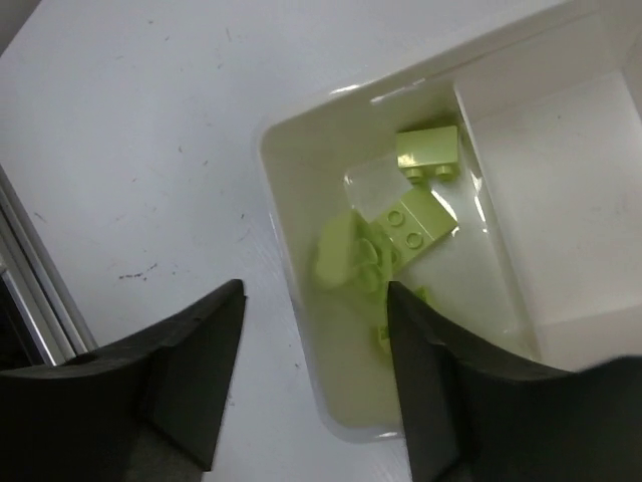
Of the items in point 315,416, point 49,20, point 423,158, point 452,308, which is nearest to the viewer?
point 423,158

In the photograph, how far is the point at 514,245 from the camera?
0.715 ft

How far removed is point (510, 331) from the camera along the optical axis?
0.713 feet

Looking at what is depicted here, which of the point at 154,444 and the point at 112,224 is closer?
the point at 154,444

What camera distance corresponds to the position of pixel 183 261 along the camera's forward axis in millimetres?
295

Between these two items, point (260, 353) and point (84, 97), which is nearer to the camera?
point (260, 353)

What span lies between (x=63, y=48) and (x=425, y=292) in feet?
1.214

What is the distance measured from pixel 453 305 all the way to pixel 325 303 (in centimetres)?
8.7

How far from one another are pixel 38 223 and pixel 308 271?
0.305 m

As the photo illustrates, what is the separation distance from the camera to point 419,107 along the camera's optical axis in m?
0.187

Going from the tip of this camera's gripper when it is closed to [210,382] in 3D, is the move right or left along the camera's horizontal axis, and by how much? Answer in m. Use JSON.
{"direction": "left", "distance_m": 0.026}

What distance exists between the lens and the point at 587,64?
18.8cm

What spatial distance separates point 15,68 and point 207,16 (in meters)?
0.211

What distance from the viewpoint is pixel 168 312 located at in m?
0.299

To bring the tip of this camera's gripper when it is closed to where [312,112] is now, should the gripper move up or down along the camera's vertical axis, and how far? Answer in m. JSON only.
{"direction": "up", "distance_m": 0.072}

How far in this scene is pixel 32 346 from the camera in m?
0.337

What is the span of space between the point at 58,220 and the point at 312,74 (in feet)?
0.837

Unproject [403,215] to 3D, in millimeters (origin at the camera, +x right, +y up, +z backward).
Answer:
(41, 13, -219)

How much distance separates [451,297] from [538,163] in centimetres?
8.8

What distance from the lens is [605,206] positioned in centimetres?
20.4

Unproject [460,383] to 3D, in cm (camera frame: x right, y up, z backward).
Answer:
(2.1, -2.3, -6.2)

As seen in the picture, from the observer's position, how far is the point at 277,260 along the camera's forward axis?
0.270 metres

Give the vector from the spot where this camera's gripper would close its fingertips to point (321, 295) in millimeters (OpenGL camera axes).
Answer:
(2, -7, -32)

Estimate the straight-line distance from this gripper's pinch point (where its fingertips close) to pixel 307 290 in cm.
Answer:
2.4

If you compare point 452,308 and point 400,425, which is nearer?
point 400,425

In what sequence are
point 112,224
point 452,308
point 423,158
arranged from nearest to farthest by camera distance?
point 423,158
point 452,308
point 112,224

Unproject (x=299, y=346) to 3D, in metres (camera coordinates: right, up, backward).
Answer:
(-0.020, -0.073, -0.263)
